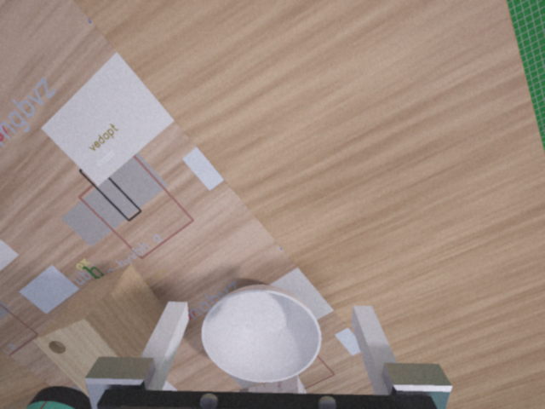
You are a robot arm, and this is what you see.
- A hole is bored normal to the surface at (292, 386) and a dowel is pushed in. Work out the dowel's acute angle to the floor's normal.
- Approximately 90 deg.
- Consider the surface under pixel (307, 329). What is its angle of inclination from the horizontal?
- Approximately 56 deg.
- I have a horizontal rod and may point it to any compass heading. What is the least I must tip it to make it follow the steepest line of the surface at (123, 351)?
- Approximately 90 deg.
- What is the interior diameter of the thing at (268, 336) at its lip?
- Approximately 8.1 centimeters.
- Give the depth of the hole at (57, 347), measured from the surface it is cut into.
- Approximately 0.5 centimeters.
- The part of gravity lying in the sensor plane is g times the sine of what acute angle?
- Approximately 22 deg.
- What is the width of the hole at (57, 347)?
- Approximately 1.1 centimeters.
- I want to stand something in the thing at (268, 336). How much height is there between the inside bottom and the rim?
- Approximately 2.9 centimeters.
